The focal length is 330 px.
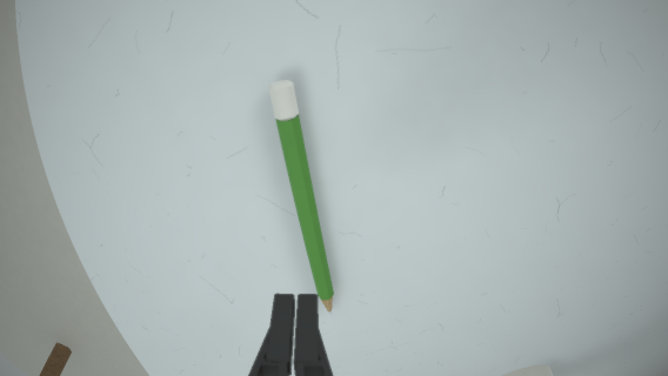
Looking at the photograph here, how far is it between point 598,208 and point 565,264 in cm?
4.2

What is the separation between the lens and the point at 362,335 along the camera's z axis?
192 mm

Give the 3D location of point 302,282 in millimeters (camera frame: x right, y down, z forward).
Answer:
(-16, 49, 165)

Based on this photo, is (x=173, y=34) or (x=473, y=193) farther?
(x=473, y=193)

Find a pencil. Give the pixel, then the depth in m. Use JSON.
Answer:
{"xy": [301, 185], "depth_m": 0.123}

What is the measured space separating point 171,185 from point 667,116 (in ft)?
0.828

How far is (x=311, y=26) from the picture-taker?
9.9cm

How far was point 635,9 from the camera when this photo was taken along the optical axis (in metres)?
0.081

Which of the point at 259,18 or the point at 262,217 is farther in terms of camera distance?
the point at 262,217

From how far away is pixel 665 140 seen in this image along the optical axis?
0.112 metres

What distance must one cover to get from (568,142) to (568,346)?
0.223m

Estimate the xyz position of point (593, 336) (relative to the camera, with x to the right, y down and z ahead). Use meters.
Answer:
(0.243, 0.140, 0.216)

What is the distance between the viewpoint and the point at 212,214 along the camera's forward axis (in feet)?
0.466

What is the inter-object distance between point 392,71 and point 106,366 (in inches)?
107.82

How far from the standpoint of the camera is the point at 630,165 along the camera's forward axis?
0.398 feet

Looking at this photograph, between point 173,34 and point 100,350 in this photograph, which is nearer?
point 173,34

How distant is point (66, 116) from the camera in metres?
0.115

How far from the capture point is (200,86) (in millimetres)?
110
